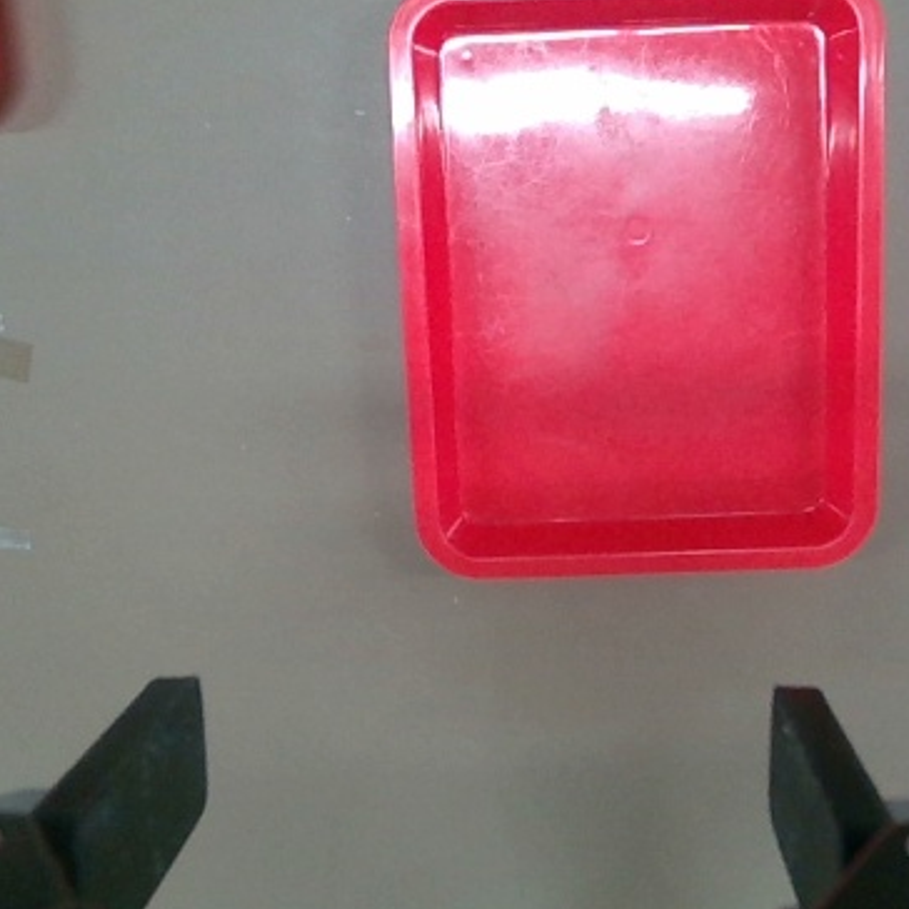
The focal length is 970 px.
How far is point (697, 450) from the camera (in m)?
0.576
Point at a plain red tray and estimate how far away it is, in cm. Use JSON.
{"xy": [640, 151], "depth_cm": 54.9}
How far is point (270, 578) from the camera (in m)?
0.592
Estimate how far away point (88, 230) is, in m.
0.560
